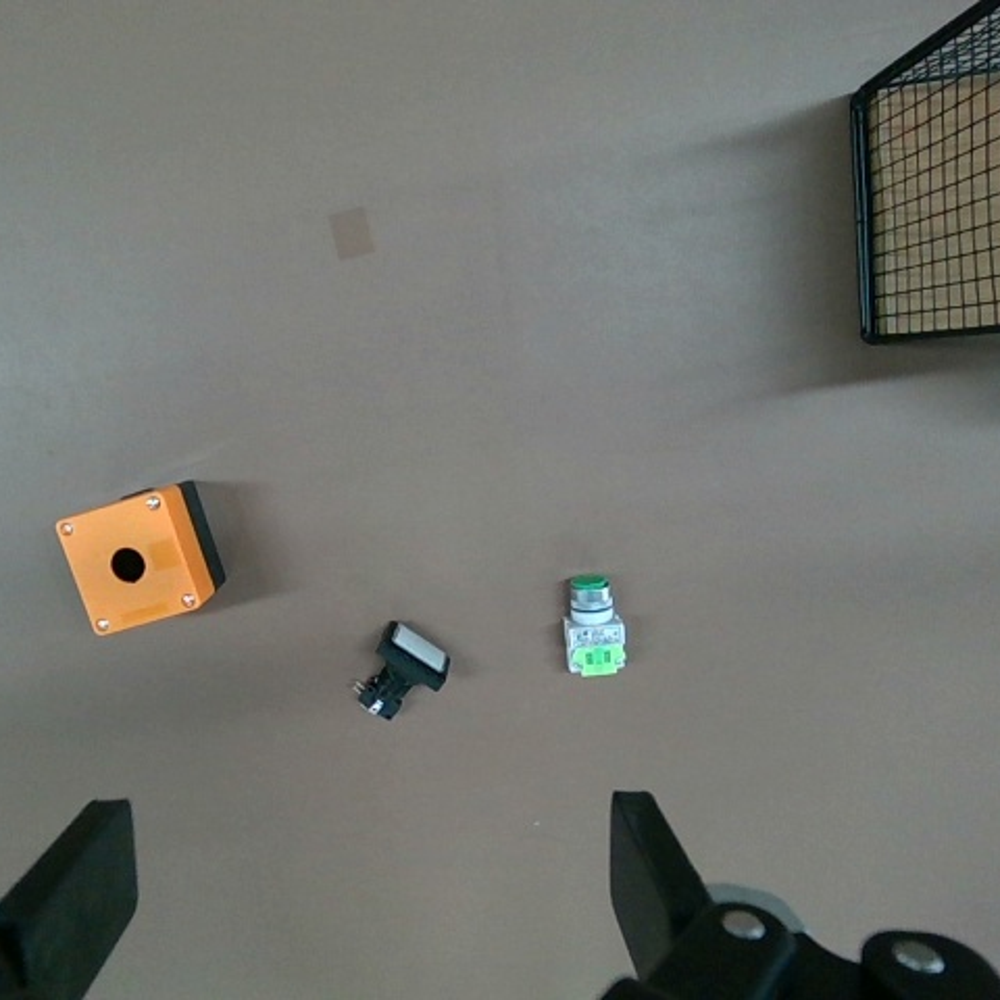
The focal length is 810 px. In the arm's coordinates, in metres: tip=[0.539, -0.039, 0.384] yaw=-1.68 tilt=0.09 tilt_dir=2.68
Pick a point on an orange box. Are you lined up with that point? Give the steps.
Orange box: pixel (142, 557)
Spot straight below the gripper: (432, 501)
Offset right in the picture ≈ -0.177 m
Offset up in the picture ≈ -0.021 m
Picture right, in the arm's axes = (cos(yaw), sin(yaw)) = (cos(-1.68), sin(-1.68)) = (-0.109, -0.994)
Picture up, in the arm's axes = (-sin(yaw), cos(yaw)) = (0.994, -0.109)
Move = offset right × picture right + offset up × picture up = -0.177 × (-0.109, -0.994) + (-0.021) × (0.994, -0.109) = (-0.002, 0.178) m
Goal = tip + move = (0.539, -0.039) + (-0.002, 0.178) = (0.537, 0.139) m
Length of the move = √((-0.002)² + 0.178²) = 0.178 m
Lined up (within 0.02 m)? 0.178 ≥ 0.02, so no
